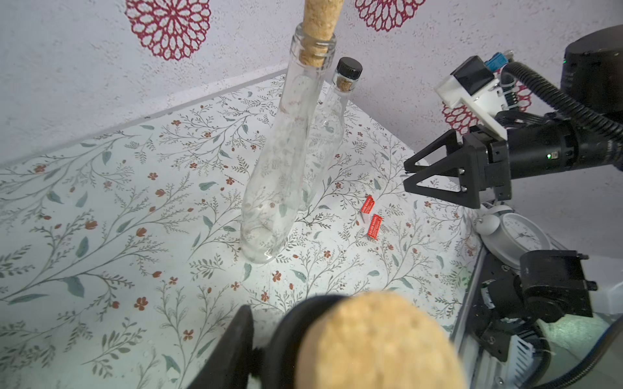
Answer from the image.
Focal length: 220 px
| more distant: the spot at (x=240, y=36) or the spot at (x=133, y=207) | The spot at (x=240, y=36) |
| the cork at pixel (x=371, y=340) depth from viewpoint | 5.4 cm |
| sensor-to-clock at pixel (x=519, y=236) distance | 49.2 cm |
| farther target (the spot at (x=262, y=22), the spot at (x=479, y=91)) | The spot at (x=262, y=22) |
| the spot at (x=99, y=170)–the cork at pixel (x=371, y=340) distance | 50.2 cm |
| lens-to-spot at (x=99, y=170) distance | 38.8 cm |
